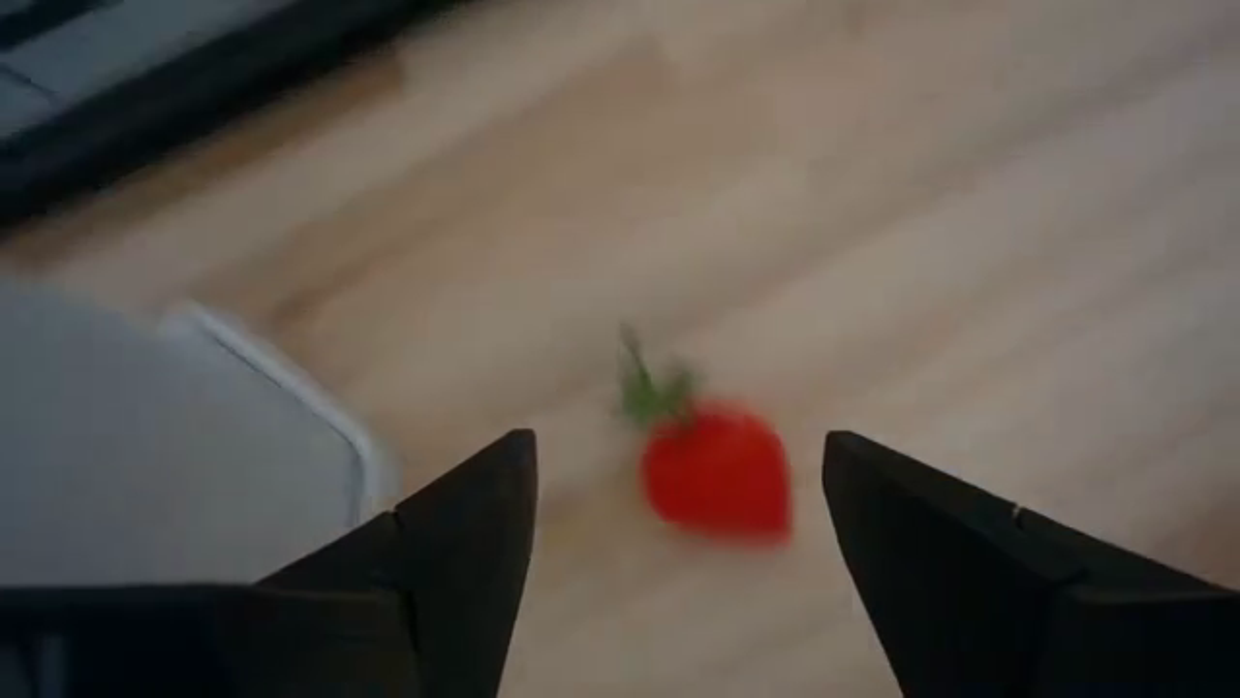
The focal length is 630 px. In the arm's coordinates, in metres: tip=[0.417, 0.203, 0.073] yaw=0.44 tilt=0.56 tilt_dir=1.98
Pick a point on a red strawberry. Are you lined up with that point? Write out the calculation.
Red strawberry: pixel (717, 472)
Going straight down, the gripper lands at: (661, 471)
Gap right in the picture ≈ 0.014 m
Gap up in the picture ≈ 0.000 m
Picture right, in the arm's axes = (cos(yaw), sin(yaw)) = (cos(0.44), sin(0.44)) = (0.905, 0.426)
Picture up, in the arm's axes = (-sin(yaw), cos(yaw)) = (-0.426, 0.905)
Move = gap right · picture right + gap up · picture up = 0.014 · (0.905, 0.426) + 0.000 · (-0.426, 0.905) = (0.013, 0.006) m
Target = tip + move = (0.417, 0.203) + (0.013, 0.006) = (0.430, 0.209) m
Distance to move = √(0.013² + 0.006²) = 0.014 m
Lined up (within 0.02 m)? 0.014 < 0.02, so yes
